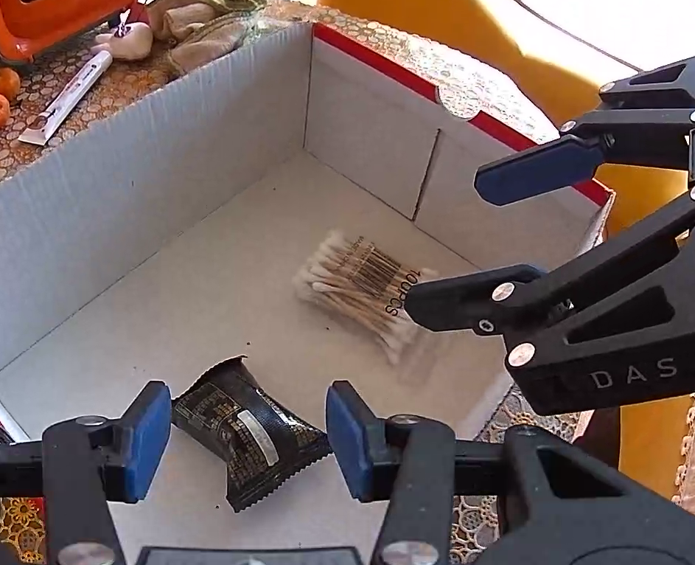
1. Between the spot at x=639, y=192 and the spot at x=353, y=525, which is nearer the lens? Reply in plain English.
The spot at x=353, y=525 is nearer.
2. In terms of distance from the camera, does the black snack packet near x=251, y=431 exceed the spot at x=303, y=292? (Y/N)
N
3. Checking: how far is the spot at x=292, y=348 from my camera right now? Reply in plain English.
Its depth is about 305 millimetres.
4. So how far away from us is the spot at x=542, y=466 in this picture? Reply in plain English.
Around 84 millimetres.
